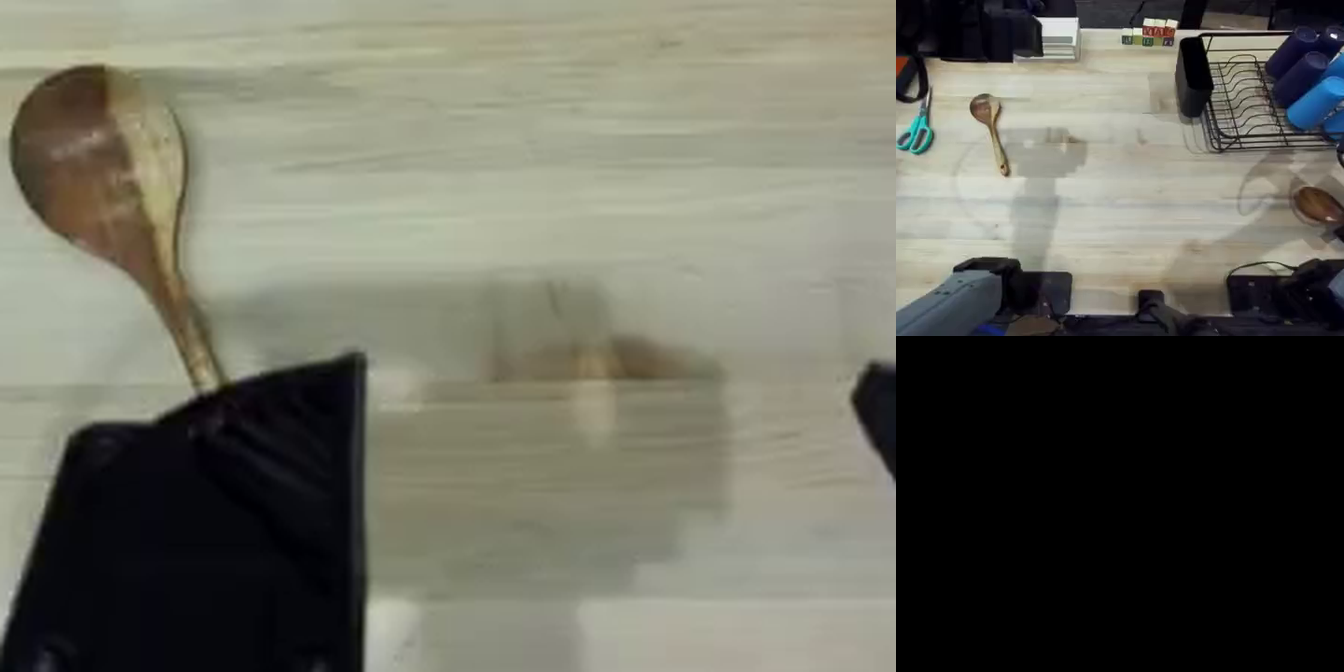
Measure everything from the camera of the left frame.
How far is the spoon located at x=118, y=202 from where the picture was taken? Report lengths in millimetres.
443 millimetres
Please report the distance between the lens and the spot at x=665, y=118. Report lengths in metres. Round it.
0.48 metres
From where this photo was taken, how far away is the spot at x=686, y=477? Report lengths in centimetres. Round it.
47 centimetres
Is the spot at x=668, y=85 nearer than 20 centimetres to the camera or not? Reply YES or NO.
NO
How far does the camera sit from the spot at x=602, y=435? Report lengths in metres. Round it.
0.47 metres
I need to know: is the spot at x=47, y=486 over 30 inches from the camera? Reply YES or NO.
NO
